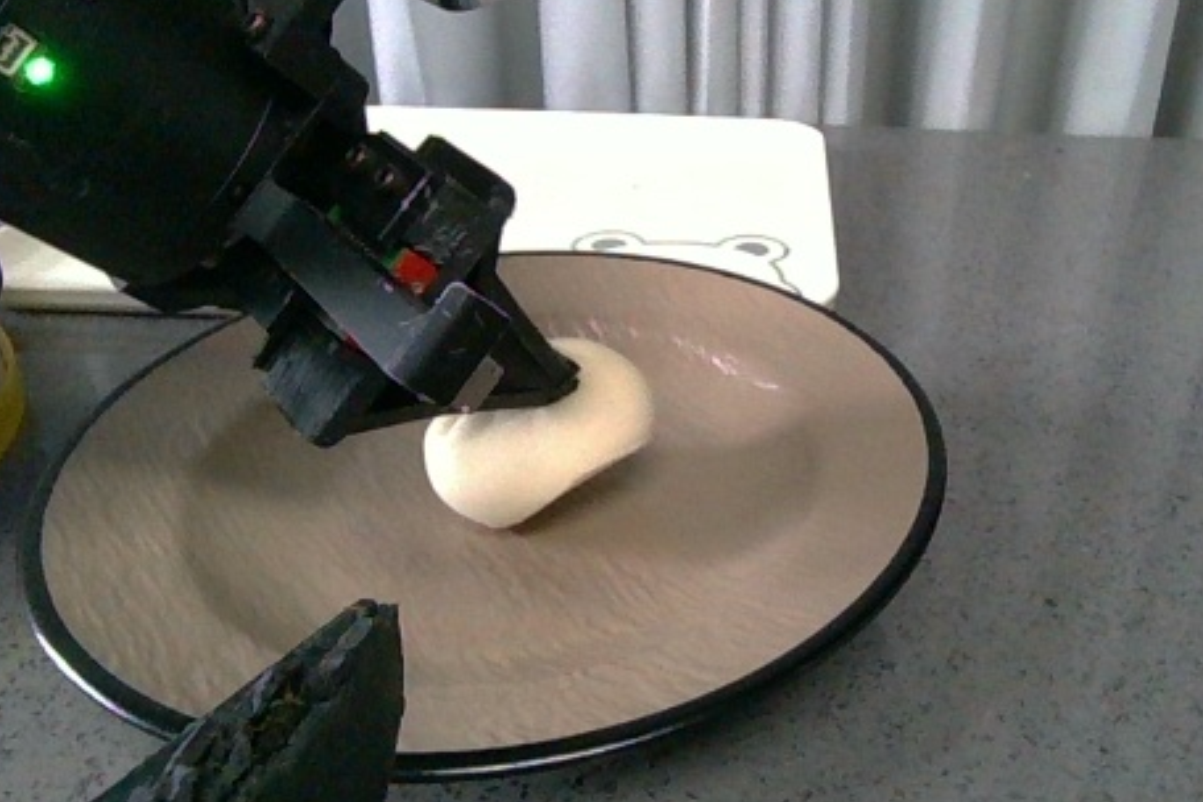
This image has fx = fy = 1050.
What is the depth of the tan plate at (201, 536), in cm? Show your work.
Real span ≈ 20.8 cm
Edges: (37, 631), (930, 414)
Span in the image = √((930 − 37)² + (631 − 414)²) = 919 px
Depth = focal length × real span ÷ span in the image = 1050 × 20.8 ÷ 919 = 23.8 cm
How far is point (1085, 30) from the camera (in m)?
0.673
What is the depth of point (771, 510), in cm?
27.7
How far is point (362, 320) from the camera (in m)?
0.199
